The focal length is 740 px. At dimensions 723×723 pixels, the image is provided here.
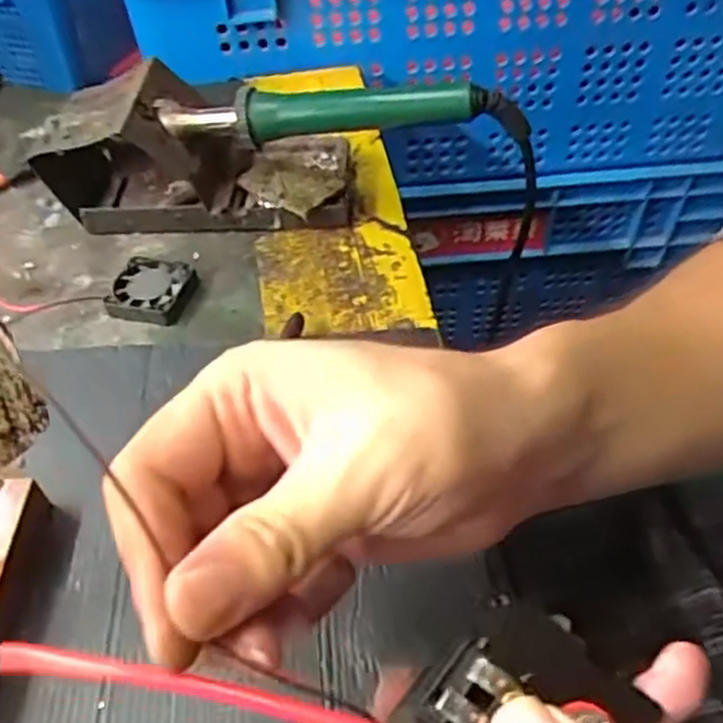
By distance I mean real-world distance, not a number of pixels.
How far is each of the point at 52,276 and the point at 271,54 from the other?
270mm

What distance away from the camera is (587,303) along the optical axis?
839 mm

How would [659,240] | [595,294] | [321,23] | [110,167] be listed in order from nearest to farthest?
[110,167], [321,23], [659,240], [595,294]

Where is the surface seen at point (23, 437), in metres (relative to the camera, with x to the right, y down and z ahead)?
(-0.128, 0.029, 0.279)

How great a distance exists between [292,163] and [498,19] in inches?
9.37

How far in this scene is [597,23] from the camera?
1.928ft

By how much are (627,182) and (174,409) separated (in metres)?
0.607

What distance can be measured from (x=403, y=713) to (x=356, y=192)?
347mm

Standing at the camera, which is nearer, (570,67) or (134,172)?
(134,172)

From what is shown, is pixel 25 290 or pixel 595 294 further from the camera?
pixel 595 294

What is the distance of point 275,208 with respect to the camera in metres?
0.433

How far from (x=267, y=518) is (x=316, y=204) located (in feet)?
0.928

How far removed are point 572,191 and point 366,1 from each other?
260mm

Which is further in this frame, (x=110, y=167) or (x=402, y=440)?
(x=110, y=167)

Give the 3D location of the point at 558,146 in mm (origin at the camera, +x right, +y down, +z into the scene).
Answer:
(180, -196, 672)

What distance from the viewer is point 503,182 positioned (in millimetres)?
689

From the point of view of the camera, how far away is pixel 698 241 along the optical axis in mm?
750

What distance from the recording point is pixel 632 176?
0.687 meters

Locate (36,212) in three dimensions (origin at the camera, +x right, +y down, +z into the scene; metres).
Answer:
(-0.206, -0.094, 0.467)

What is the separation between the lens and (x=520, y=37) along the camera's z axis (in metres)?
0.590

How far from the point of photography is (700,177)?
0.696 meters

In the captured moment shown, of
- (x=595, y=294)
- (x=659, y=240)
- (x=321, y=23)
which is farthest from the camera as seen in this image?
(x=595, y=294)

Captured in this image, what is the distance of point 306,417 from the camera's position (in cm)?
19.5
